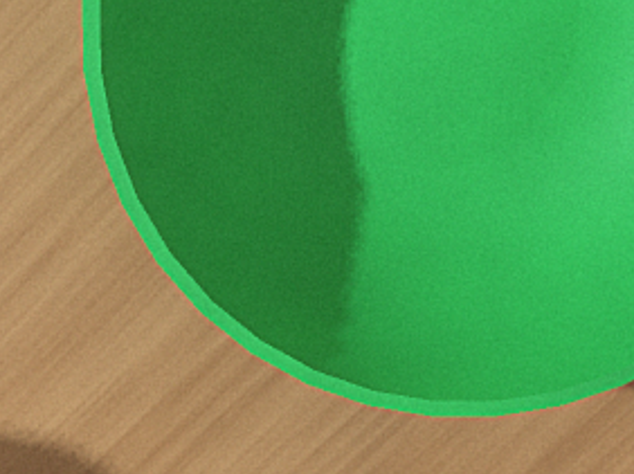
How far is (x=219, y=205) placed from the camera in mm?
231

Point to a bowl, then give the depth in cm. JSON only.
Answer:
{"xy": [484, 39], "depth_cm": 24.6}

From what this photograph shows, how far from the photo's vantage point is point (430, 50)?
0.246 metres

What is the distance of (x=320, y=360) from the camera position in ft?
0.728

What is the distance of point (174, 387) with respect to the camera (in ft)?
0.859

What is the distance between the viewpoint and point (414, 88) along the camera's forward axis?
24.7cm

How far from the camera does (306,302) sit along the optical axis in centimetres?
23.3
